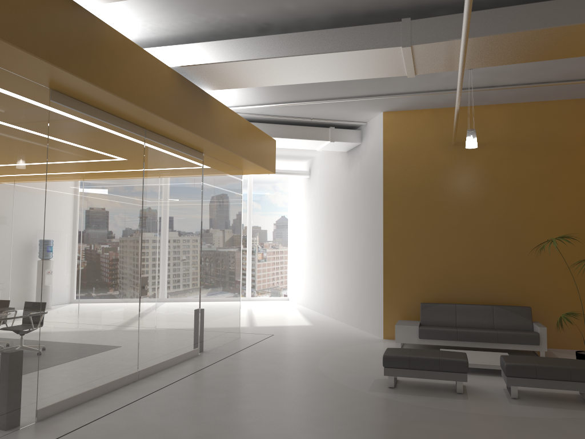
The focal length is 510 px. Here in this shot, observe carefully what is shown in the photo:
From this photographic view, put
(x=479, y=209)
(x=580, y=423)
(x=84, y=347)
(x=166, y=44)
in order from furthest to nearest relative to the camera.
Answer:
1. (x=479, y=209)
2. (x=166, y=44)
3. (x=84, y=347)
4. (x=580, y=423)

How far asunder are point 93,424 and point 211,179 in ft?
15.3

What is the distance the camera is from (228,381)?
6513 millimetres

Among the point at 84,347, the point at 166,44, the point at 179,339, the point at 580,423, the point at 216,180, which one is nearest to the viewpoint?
the point at 580,423

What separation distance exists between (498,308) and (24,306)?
7521 millimetres

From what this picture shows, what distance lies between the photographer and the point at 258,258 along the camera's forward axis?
17549 millimetres

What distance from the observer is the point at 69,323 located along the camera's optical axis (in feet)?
17.6

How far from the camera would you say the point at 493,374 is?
23.2 feet

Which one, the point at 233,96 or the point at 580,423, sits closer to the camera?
the point at 580,423

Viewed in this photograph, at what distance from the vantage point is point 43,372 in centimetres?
499

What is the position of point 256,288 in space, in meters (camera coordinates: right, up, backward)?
(-1.23, -2.37, -17.47)

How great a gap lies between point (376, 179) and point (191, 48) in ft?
16.7

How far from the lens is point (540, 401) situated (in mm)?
5758

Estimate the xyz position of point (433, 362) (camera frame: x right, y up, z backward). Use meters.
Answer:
(1.70, -1.72, -6.10)

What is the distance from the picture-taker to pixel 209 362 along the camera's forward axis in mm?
7612

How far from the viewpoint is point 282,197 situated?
17886 millimetres

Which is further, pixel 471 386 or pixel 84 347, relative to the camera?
pixel 471 386

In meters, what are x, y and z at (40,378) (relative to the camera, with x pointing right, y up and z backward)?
(-2.47, -1.55, -4.95)

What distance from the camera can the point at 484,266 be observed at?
31.0 feet

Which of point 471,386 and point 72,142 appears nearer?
point 72,142

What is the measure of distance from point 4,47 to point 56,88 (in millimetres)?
1021

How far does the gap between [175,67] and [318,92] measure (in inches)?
122

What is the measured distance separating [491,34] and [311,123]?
5930 millimetres
